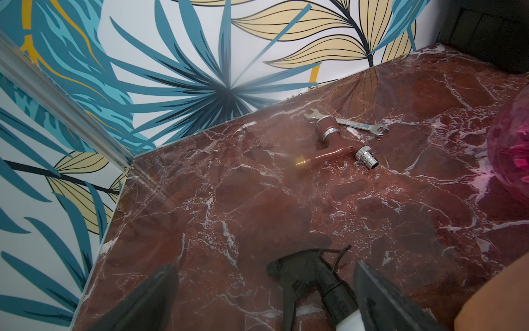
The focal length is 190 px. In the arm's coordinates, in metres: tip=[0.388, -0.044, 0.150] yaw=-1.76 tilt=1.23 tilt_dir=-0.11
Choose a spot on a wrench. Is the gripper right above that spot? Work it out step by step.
Wrench: at (346, 122)
Where the gripper would land: (291, 308)
Error right in the image: about 0.127 m
Error up in the image: about 0.253 m
Image right, in the arm's axes = (cos(yaw), sin(yaw)) = (cos(-1.76), sin(-1.76)) = (-0.188, -0.982)
Image up, in the arm's axes = (-sin(yaw), cos(yaw)) = (0.982, -0.188)
Move = error right * image right + error up * image up = 0.127 * (-0.188, -0.982) + 0.253 * (0.982, -0.188) = (0.225, -0.172) m
Goal = tip + move = (0.388, -0.044) + (0.225, -0.172) = (0.613, -0.216) m
Distance to move = sqrt(0.225^2 + (-0.172)^2) = 0.283 m
Lined up (within 0.02 m)? 0.283 >= 0.02, so no
